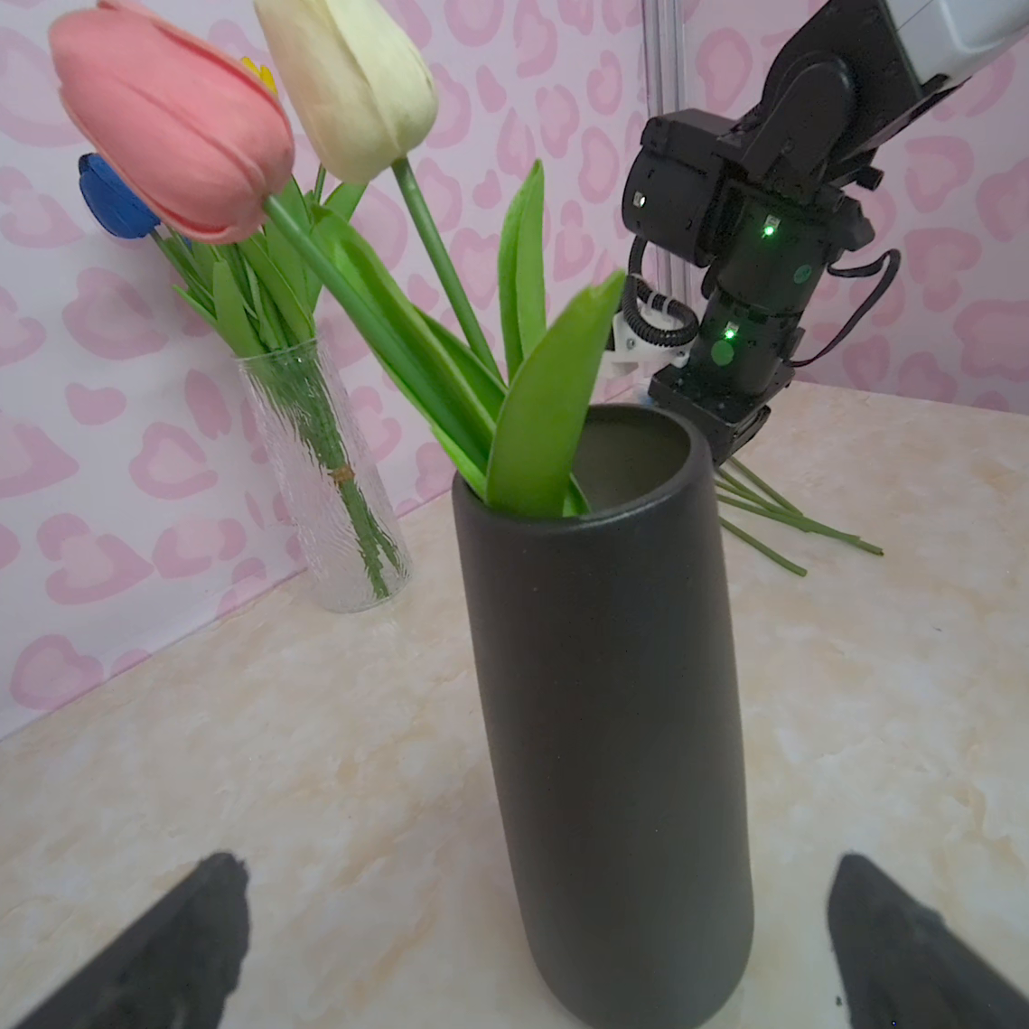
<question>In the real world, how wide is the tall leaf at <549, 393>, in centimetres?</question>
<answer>1.6</answer>
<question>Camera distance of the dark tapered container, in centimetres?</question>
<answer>14.1</answer>
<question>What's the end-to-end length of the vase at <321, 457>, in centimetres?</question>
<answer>19.5</answer>
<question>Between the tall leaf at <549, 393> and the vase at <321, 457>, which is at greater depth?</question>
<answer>vase</answer>
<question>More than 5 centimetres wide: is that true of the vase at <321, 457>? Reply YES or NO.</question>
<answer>YES</answer>
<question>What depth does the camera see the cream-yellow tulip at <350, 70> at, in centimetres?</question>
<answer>13.9</answer>
